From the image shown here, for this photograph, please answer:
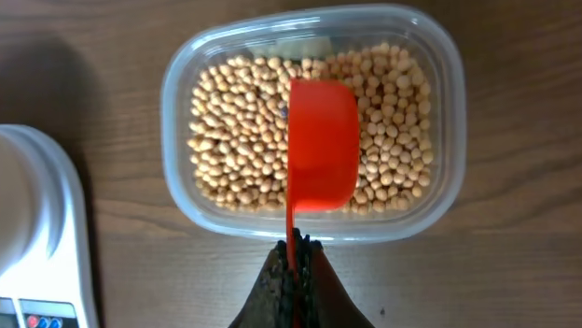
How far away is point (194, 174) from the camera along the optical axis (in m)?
0.182

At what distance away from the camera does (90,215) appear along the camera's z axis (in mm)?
278

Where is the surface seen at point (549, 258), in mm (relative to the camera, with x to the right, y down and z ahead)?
(168, 61, 197)

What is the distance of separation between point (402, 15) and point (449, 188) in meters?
0.085

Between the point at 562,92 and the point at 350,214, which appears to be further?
the point at 562,92

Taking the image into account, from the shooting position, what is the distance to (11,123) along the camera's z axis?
0.296 meters

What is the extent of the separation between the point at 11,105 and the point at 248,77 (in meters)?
0.275

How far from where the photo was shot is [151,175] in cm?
26.1

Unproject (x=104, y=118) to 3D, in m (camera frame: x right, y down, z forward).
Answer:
(-0.168, -0.041, 0.270)

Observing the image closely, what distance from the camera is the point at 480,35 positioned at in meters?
0.200

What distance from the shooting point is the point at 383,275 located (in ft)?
0.725

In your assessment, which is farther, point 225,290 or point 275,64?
point 225,290

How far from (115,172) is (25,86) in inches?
5.21

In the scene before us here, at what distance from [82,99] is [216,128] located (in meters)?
0.176

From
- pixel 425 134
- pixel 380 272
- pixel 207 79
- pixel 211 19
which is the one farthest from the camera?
pixel 211 19

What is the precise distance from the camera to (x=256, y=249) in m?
0.243

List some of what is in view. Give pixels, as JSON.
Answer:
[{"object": "red scoop", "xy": [324, 145]}, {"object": "clear plastic tub", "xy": [450, 136]}]

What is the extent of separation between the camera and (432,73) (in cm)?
15.2
